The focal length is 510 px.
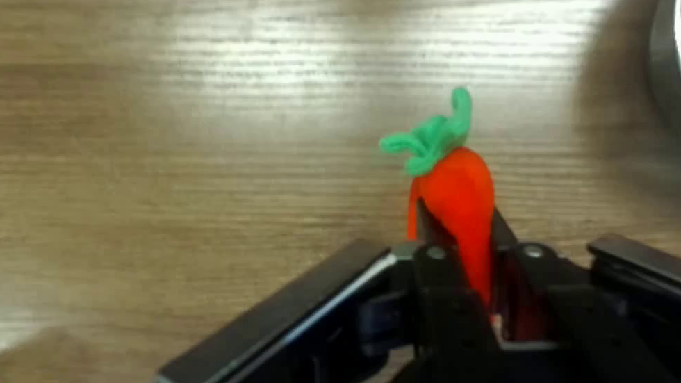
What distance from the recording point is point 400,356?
22.4 cm

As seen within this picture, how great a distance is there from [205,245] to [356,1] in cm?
13.7

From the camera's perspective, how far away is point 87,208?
0.253m

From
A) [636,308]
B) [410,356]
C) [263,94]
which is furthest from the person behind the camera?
[263,94]

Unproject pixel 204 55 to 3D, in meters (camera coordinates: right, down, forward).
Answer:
(-0.065, -0.065, 0.249)

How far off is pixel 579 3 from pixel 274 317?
0.697 ft

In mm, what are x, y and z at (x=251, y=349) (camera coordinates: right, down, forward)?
(-16, 29, 95)

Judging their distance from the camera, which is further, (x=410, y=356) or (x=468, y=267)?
(x=410, y=356)

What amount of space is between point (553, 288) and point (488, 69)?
155 mm

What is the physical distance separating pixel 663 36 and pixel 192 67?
0.204m

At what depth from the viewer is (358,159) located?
0.241m

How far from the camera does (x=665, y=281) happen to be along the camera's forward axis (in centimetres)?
10.9

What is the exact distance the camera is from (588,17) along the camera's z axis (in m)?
0.231

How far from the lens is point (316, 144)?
24.3 centimetres

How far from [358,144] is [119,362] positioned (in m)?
0.153

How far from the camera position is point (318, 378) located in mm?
104

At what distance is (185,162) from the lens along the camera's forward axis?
24.9cm

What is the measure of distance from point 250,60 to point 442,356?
19.5 centimetres

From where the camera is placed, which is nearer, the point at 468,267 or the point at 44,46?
the point at 468,267

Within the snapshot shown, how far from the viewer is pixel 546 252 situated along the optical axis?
0.126 meters

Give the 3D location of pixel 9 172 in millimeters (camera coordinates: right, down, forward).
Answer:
(-159, -9, 257)

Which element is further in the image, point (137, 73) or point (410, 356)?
point (137, 73)

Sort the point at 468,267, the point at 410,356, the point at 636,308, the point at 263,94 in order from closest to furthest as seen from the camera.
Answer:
the point at 636,308, the point at 468,267, the point at 410,356, the point at 263,94
